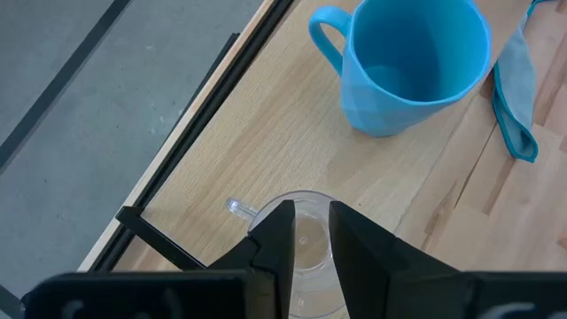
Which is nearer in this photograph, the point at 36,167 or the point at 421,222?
the point at 421,222

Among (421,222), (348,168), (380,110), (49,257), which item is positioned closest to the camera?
(380,110)

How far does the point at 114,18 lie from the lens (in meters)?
1.323

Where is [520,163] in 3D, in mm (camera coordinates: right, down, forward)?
(332, 2, 402)

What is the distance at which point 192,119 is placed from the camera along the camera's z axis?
1.322ft

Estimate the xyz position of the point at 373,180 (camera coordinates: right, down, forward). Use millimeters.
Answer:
(79, 16, 258)

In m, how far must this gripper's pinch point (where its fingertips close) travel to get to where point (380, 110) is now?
0.116

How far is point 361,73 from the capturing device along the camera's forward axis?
0.176 meters

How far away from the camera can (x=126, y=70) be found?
1.257 m

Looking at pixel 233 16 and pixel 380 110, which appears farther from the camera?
pixel 233 16

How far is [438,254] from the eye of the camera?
383mm

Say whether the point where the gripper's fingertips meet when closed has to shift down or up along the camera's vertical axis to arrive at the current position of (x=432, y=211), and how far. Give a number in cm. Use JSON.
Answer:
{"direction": "down", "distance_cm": 4.9}

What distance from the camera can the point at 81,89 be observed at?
1248mm

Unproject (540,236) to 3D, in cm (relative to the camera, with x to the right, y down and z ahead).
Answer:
(34.3, 10.0, 38.2)

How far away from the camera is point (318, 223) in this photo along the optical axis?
24.7 centimetres

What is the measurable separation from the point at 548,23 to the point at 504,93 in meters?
0.159

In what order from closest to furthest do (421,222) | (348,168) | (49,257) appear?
(348,168)
(421,222)
(49,257)

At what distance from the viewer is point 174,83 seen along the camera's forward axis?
1230 mm

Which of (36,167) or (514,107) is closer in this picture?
(514,107)

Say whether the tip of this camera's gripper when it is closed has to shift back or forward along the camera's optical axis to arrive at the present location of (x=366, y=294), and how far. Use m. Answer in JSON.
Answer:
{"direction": "back", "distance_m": 0.041}

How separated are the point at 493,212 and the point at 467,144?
9.9 cm

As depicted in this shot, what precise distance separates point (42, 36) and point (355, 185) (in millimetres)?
1701

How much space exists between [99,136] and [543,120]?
139.7 cm

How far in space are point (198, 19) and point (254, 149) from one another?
1265 mm

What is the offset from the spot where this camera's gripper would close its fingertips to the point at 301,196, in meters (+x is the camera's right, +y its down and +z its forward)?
(0.004, 0.011, 0.143)

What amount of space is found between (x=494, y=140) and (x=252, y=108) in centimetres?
36.0

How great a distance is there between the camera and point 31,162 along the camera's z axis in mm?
1185
